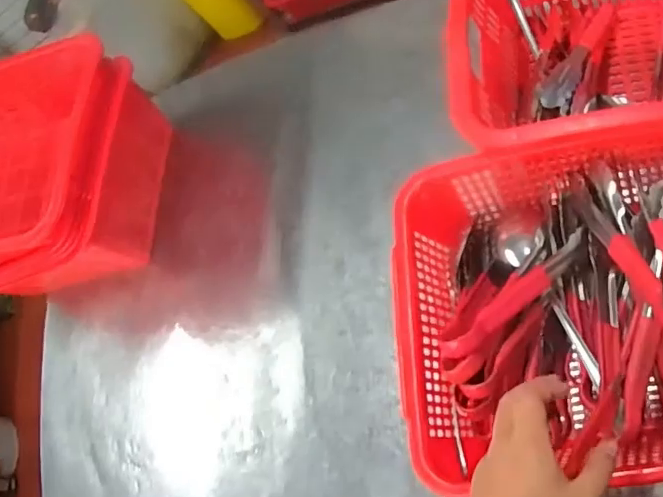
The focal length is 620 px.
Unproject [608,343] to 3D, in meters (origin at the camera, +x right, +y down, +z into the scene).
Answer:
(0.249, 0.084, 0.510)

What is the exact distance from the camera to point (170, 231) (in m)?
0.999

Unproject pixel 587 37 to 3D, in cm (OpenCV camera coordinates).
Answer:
(29.4, -27.0, 68.2)

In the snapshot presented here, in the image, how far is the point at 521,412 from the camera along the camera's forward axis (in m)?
0.383

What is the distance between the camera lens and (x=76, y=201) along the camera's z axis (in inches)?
33.38

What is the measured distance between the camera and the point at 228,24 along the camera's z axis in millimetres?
2332

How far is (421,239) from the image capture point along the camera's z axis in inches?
25.76

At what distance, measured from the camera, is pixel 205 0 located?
2142mm

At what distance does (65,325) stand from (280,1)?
1.553 meters

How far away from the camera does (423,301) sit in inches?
24.61

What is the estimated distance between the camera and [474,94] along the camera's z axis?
643 millimetres

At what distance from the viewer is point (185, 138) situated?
105.1 centimetres

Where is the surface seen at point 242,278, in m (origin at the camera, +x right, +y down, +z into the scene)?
(-0.133, 0.041, 0.904)

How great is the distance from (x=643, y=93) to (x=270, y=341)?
23.23 inches
